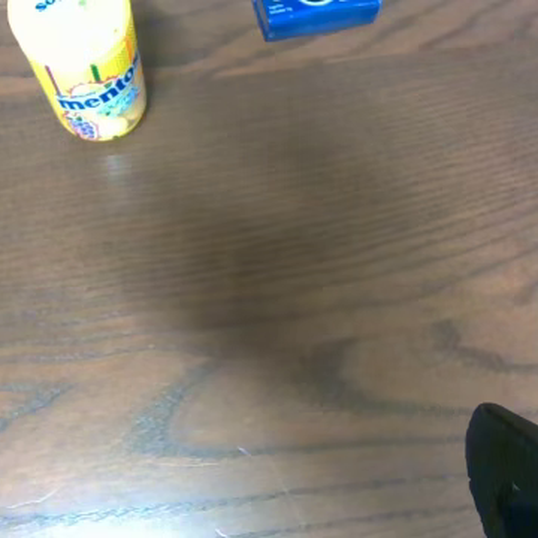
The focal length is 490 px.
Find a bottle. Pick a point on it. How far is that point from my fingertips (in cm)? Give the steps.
Where the fingertips would meet: pixel (221, 444), depth ≈ 9.5 cm
Bottle: pixel (75, 38), depth ≈ 21.8 cm
Ahead = object depth − fingertip depth = 21.8 − 9.5 = 12.3 cm
Right of the fingertips ≈ -6.6 cm
Down from the fingertips ≈ -13.8 cm
Total distance = √(ahead² + right² + down²) = √(12.3² + (-6.6)² + (-13.8)²) = 19.6 cm
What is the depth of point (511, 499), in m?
0.079
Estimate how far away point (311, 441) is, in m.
0.253
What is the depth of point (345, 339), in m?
0.268
